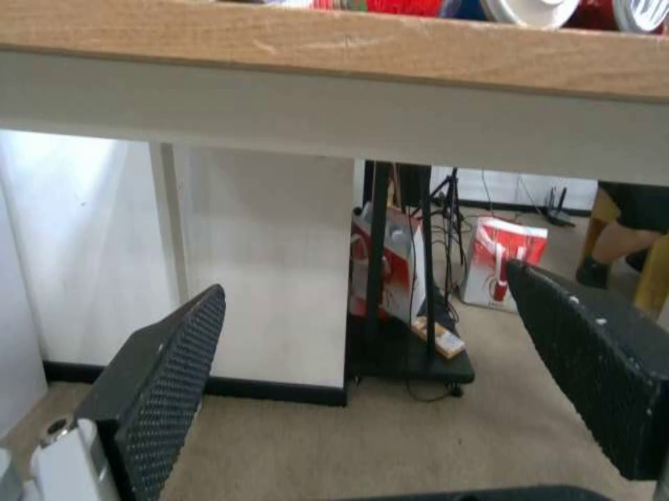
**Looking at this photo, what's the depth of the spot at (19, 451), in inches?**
33.4 inches

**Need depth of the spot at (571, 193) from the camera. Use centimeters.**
293.6 centimeters

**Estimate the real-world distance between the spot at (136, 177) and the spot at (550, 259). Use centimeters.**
224.8 centimeters

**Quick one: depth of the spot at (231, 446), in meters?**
0.898 meters

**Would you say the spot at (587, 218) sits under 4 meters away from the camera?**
yes

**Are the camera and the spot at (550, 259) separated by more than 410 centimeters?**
no

